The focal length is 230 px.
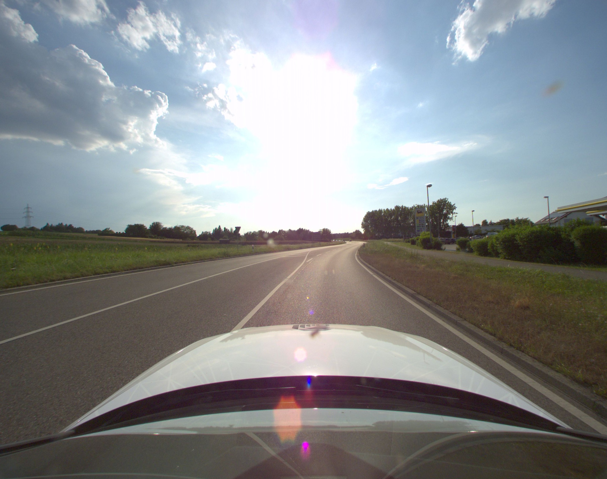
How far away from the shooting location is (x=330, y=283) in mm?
8099

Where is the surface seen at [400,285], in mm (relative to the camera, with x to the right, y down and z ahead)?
(2887, 1456, 7103)

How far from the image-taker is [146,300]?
19.0 ft

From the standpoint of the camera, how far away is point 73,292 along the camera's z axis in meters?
6.72

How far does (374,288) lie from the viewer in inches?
278

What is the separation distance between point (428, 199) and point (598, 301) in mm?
27037

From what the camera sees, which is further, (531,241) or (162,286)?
(531,241)

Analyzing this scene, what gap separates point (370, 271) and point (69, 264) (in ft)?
43.3

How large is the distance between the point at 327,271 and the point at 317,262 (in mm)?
4844

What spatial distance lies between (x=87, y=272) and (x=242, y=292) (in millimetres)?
7523

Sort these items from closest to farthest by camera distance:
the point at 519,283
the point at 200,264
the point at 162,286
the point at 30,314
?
1. the point at 30,314
2. the point at 519,283
3. the point at 162,286
4. the point at 200,264

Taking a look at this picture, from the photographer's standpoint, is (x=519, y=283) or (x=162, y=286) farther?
(x=162, y=286)

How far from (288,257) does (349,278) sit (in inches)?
479

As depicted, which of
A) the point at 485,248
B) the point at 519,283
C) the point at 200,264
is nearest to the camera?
the point at 519,283

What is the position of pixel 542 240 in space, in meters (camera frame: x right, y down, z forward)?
(11.87, 0.11, 11.45)

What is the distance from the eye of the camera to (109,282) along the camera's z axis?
8.39 metres

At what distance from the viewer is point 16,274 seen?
7.36m

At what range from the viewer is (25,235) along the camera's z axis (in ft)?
171

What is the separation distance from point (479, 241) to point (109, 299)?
68.1 ft

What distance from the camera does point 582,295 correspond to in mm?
4598

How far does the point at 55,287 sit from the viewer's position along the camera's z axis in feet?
24.1

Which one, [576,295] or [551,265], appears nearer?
[576,295]

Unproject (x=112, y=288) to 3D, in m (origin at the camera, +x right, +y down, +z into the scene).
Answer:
(-6.19, 1.59, 7.19)
